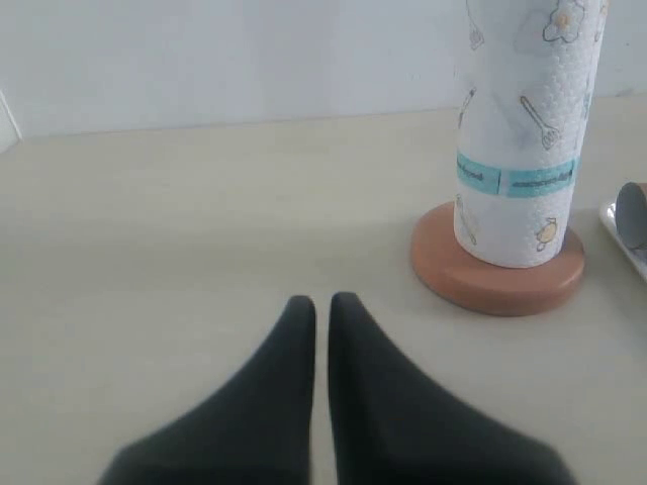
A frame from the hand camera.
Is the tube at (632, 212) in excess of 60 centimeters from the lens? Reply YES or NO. NO
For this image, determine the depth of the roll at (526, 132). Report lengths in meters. 0.294 meters
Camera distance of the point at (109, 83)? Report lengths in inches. 25.3 inches
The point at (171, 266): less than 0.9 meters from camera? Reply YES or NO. YES
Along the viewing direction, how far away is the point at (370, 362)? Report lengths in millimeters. 84 millimeters
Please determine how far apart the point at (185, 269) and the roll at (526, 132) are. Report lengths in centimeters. 28.3 centimeters
